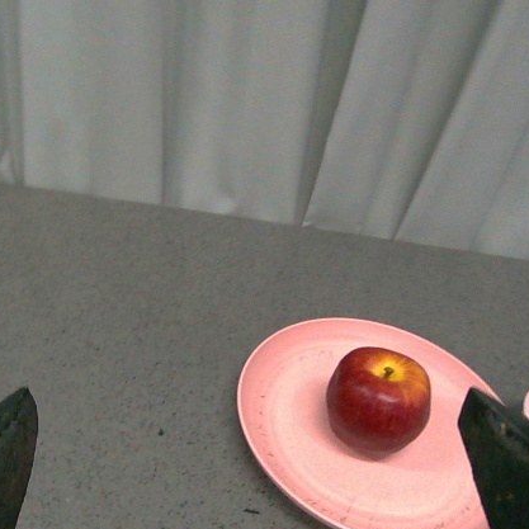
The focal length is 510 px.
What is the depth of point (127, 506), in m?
0.36
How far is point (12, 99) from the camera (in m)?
0.70
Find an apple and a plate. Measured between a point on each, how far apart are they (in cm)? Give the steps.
Apple: at (378, 392), depth ≈ 36.2 cm
Plate: at (412, 500), depth ≈ 37.6 cm
Difference across the image ≈ 8.9 cm
Depth difference = 37.6 − 36.2 = 1.4 cm
Total distance = √(difference across the image² + depth difference²) = √(8.9² + 1.4²) = 9.0 cm
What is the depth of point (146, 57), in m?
0.61
